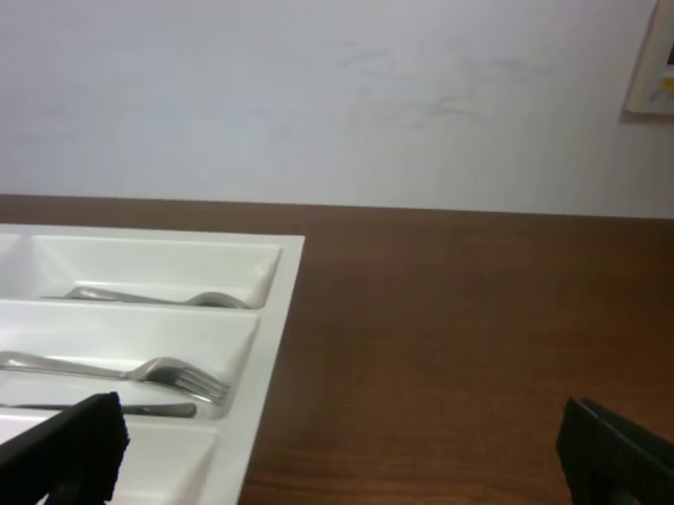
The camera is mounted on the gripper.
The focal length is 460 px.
(1) The spot at pixel column 176, row 434 vs the spot at pixel column 455, row 278: is the first one farther from the camera?
A. Yes B. No
Solution: B
(2) Where along the depth axis is the spot at pixel column 523, row 97, counting from the camera?
A. 54 cm B. 342 cm C. 185 cm D. 100 cm
Solution: A
(3) Looking at this photo, is the spot at pixel column 517, row 183 farther from the camera than the spot at pixel column 160, row 309?
A. Yes B. No
Solution: A
(4) Taking depth into account, what's the distance between the spot at pixel column 160, row 309 and the spot at pixel column 523, row 97?
A. 99 cm B. 208 cm C. 22 cm D. 47 cm
Solution: D
(5) Which is further into the scene, the spot at pixel column 235, row 63 or the spot at pixel column 309, row 369?
A. the spot at pixel column 235, row 63 B. the spot at pixel column 309, row 369
Solution: A
